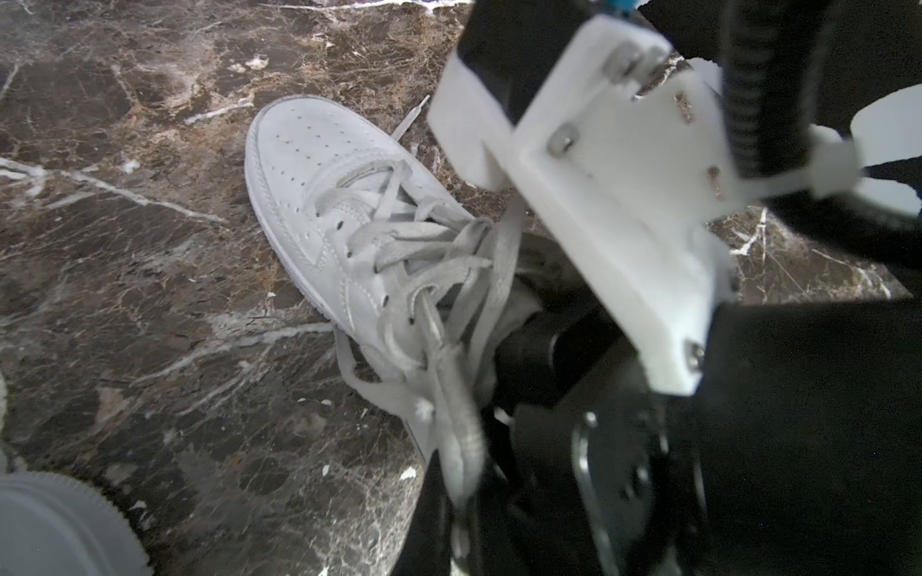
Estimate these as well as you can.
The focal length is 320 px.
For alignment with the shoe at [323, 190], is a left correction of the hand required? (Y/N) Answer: Y
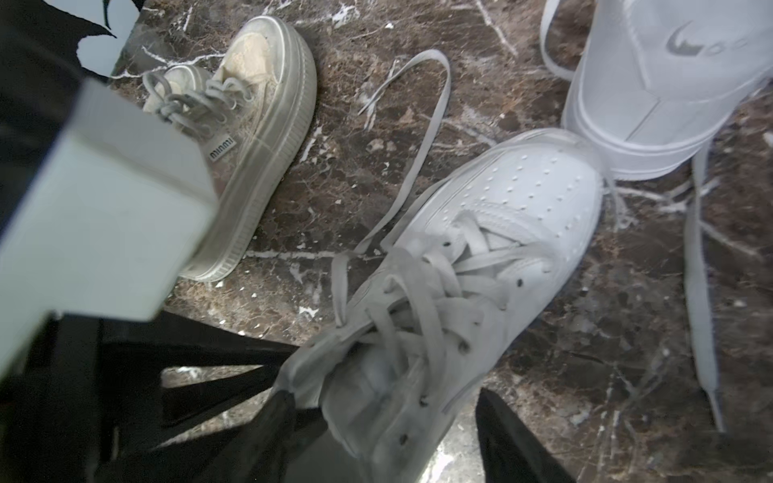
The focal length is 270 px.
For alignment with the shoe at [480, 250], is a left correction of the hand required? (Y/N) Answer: N
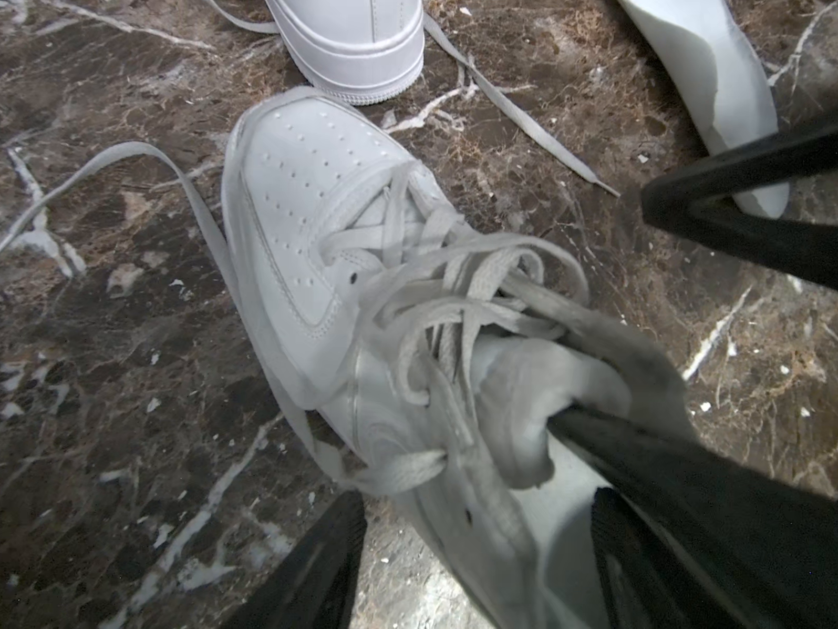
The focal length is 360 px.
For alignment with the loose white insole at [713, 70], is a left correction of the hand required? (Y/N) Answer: N
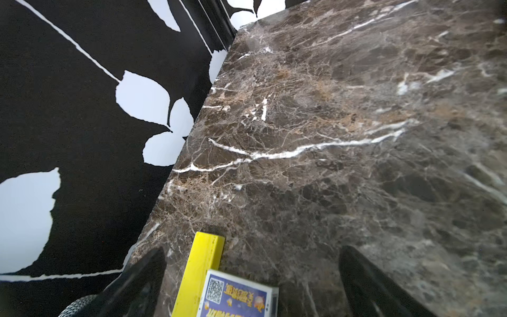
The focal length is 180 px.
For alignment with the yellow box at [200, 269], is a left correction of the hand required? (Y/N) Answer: Y
